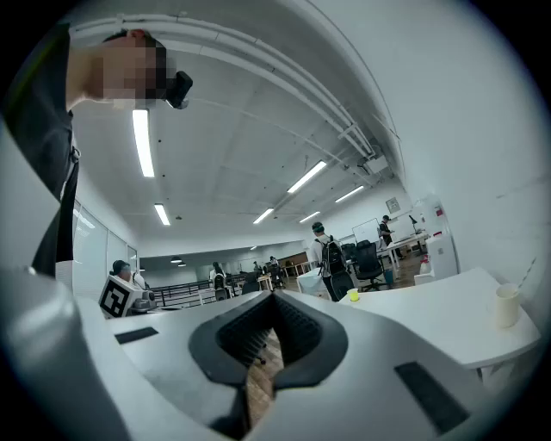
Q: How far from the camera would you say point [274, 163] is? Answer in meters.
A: 3.349 m
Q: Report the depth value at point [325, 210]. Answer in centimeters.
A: 621.1 cm
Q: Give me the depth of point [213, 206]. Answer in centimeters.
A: 450.0 cm
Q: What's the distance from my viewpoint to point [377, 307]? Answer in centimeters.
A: 52.4 cm
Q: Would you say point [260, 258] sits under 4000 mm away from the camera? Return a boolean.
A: false
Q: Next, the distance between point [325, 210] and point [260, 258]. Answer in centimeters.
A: 392.4 cm
